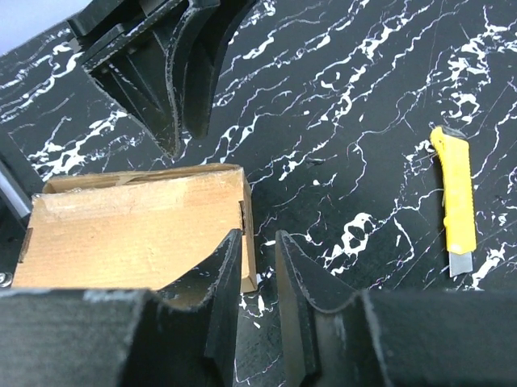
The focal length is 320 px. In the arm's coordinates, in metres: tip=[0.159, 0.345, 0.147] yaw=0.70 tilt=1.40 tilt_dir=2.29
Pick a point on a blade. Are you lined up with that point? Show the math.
Blade: pixel (460, 262)
Spot straight below the gripper: (281, 300)
Gap right in the image ≈ 0.148 m
Gap up in the image ≈ 0.023 m
Image right, in the arm's axes = (cos(yaw), sin(yaw)) = (cos(0.70), sin(0.70)) = (0.765, 0.644)
Image up, in the arm's axes = (-sin(yaw), cos(yaw)) = (-0.644, 0.765)
Move = gap right * image right + gap up * image up = 0.148 * (0.765, 0.644) + 0.023 * (-0.644, 0.765) = (0.098, 0.113) m
New position = tip + move = (0.159, 0.345) + (0.098, 0.113) = (0.257, 0.458) m
Length of the move = sqrt(0.098^2 + 0.113^2) = 0.150 m
Lined up (within 0.02 m)? 0.150 >= 0.02, so no
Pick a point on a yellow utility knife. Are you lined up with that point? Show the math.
Yellow utility knife: pixel (449, 143)
Spot straight below the gripper: (281, 300)
Gap right in the image ≈ 0.169 m
Gap up in the image ≈ 0.136 m
Image right, in the arm's axes = (cos(yaw), sin(yaw)) = (cos(0.70), sin(0.70)) = (0.765, 0.644)
Image up, in the arm's axes = (-sin(yaw), cos(yaw)) = (-0.644, 0.765)
Move = gap right * image right + gap up * image up = 0.169 * (0.765, 0.644) + 0.136 * (-0.644, 0.765) = (0.042, 0.213) m
New position = tip + move = (0.159, 0.345) + (0.042, 0.213) = (0.201, 0.558) m
Length of the move = sqrt(0.042^2 + 0.213^2) = 0.217 m
Lined up (within 0.02 m)? 0.217 >= 0.02, so no
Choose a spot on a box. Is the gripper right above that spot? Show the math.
Box: pixel (124, 229)
Spot straight below the gripper: (281, 300)
Gap right in the image ≈ -0.118 m
Gap up in the image ≈ 0.046 m
Image right, in the arm's axes = (cos(yaw), sin(yaw)) = (cos(0.70), sin(0.70)) = (0.765, 0.644)
Image up, in the arm's axes = (-sin(yaw), cos(yaw)) = (-0.644, 0.765)
Move = gap right * image right + gap up * image up = -0.118 * (0.765, 0.644) + 0.046 * (-0.644, 0.765) = (-0.120, -0.041) m
New position = tip + move = (0.159, 0.345) + (-0.120, -0.041) = (0.039, 0.304) m
Length of the move = sqrt((-0.120)^2 + (-0.041)^2) = 0.127 m
Lined up (within 0.02 m)? 0.127 >= 0.02, so no
